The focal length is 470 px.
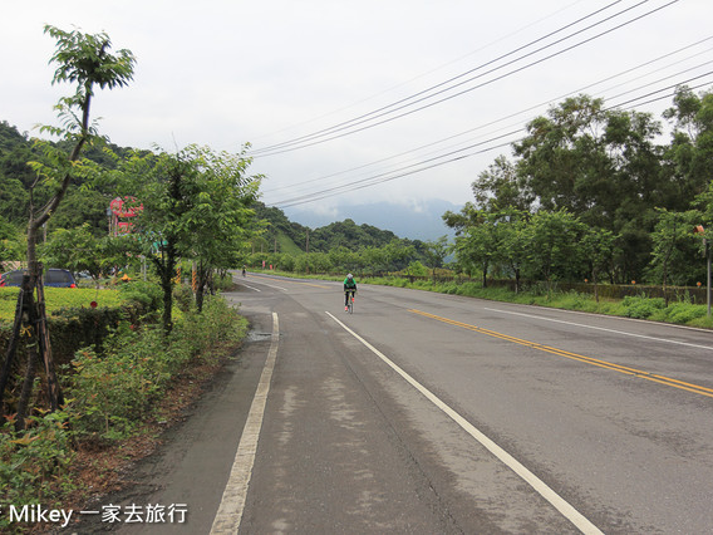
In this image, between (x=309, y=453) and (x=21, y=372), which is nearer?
(x=309, y=453)

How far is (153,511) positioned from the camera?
3540mm

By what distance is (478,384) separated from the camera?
740 cm

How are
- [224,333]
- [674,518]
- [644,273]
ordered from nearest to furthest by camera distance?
1. [674,518]
2. [224,333]
3. [644,273]

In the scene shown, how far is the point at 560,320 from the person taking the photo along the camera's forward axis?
17.3 meters

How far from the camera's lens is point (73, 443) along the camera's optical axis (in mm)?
4591

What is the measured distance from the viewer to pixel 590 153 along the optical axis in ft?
109

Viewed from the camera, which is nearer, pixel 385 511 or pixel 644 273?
pixel 385 511

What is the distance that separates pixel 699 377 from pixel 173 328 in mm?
9202

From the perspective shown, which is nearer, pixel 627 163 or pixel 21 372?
pixel 21 372

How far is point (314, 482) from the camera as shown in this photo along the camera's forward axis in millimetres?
3955

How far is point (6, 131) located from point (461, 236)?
7673 centimetres

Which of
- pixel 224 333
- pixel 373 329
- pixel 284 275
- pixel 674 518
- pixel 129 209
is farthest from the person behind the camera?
pixel 284 275

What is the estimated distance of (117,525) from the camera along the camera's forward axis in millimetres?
3342

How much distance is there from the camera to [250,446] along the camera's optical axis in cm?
485

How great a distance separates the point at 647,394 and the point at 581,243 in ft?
70.9

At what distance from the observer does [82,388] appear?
209 inches

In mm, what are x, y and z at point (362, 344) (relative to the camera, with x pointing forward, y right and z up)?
(11782, 144, -1942)

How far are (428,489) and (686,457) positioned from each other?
8.57 ft

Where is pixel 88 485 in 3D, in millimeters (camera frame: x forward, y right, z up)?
(3910, -2240, -1822)

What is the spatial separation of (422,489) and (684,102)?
35.0 m

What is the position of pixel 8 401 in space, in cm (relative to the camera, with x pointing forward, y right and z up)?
(539, -402, -154)

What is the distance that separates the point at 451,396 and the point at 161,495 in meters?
4.17
